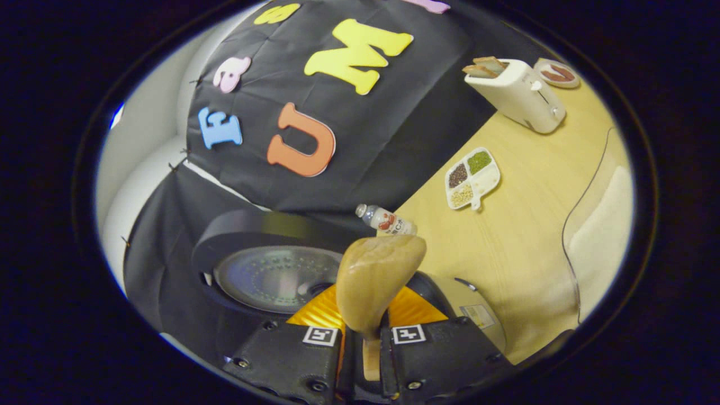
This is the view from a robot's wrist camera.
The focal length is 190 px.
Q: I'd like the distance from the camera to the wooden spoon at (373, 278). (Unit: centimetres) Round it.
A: 7 cm, roughly.
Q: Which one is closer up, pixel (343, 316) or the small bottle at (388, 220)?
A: It's pixel (343, 316).
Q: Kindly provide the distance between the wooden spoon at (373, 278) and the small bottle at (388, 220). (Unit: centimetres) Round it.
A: About 42 cm apart.
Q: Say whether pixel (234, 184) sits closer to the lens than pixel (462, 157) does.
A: nope
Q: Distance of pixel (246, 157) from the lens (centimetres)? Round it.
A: Depth: 71 cm.
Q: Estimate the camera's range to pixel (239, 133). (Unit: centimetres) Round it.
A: 64 cm or so.
